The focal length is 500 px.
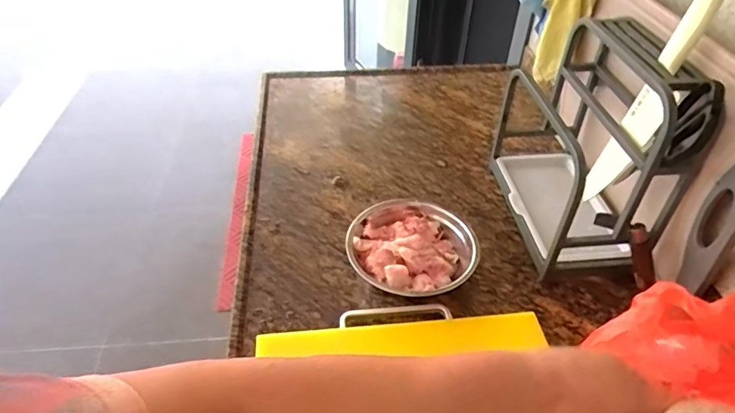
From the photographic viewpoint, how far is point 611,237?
661 millimetres

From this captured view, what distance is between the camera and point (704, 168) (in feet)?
1.89

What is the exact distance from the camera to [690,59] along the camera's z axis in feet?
1.87

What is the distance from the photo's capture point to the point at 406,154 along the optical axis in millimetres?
1050

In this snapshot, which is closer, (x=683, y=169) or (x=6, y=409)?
(x=6, y=409)

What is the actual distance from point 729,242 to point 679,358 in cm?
17.4

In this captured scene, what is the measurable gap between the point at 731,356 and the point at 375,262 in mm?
404

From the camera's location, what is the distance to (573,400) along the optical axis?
0.36 metres

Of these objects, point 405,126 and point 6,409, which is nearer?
point 6,409

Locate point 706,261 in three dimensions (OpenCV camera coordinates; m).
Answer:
(0.405, 0.066, 0.591)

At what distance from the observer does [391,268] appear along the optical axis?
0.67 m

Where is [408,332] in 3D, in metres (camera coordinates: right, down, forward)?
(0.049, 0.151, 0.595)

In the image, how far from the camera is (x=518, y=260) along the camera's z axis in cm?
75.7

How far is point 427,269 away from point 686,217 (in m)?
0.33

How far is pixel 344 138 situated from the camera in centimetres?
120.2

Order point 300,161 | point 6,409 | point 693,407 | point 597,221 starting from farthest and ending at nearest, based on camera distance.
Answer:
point 300,161
point 597,221
point 693,407
point 6,409

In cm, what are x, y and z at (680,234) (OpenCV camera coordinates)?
(39.7, 3.6, 63.0)

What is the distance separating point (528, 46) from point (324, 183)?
777mm

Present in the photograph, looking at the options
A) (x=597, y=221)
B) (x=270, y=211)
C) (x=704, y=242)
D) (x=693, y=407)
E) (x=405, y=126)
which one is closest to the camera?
(x=693, y=407)

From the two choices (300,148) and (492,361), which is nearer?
(492,361)

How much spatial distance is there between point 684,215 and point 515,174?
0.34 m

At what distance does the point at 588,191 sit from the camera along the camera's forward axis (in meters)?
0.73

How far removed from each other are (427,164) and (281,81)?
75.7 centimetres
